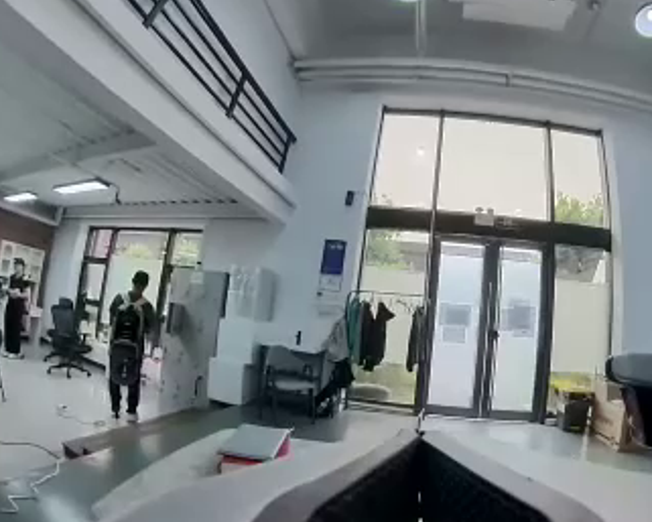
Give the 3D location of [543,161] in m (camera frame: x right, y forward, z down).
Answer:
(2.991, 3.542, -1.503)

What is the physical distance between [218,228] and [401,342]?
9.966ft

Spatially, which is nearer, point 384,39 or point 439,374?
point 439,374

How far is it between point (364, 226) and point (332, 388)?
208.8cm

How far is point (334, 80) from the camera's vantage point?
4.337m

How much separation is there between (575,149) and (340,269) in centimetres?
388.5

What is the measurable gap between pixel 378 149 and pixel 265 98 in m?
1.714

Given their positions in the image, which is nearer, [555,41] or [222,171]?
[222,171]

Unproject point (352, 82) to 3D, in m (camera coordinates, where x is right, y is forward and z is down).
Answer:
(0.297, 4.478, -2.783)

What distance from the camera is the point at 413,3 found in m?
3.609

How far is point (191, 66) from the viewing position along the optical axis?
255.9 cm

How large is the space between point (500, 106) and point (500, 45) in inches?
38.55

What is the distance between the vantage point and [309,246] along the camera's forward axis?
4046mm

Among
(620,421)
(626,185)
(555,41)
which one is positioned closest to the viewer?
(620,421)

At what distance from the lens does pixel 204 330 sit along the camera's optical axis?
12.413 ft

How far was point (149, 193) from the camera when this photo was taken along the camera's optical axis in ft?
14.737

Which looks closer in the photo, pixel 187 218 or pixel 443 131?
pixel 443 131

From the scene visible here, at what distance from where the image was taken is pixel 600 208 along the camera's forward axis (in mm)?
3140

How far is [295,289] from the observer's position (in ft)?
13.062

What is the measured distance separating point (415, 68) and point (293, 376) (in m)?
4.288

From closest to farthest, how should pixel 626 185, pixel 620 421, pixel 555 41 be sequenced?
pixel 620 421
pixel 626 185
pixel 555 41

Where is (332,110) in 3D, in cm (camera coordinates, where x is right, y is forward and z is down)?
(1.8, 445.1, -224.9)

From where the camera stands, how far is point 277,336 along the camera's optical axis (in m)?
3.925
